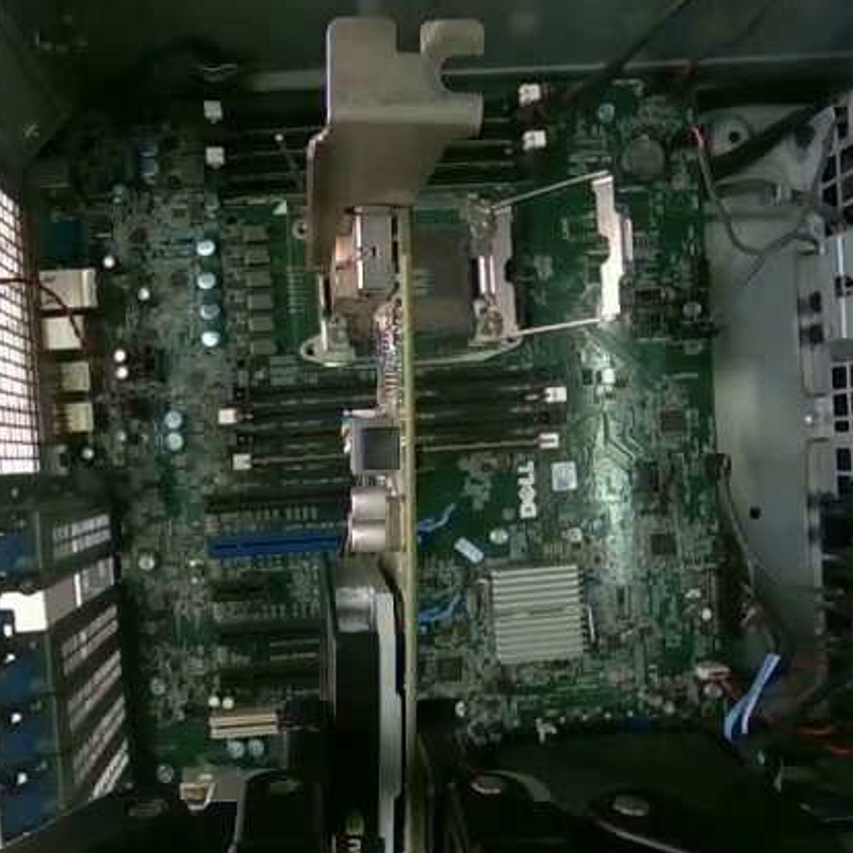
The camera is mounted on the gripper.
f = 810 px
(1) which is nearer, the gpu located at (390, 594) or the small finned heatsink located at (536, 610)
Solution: Pretty sure it's the gpu.
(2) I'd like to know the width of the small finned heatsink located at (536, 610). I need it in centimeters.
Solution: The small finned heatsink located at (536, 610): about 4.2 cm.
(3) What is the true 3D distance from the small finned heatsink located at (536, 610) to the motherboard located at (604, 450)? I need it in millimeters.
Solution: It comes to 82 mm.
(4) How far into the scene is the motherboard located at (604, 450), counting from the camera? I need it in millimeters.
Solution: Roughly 383 mm.
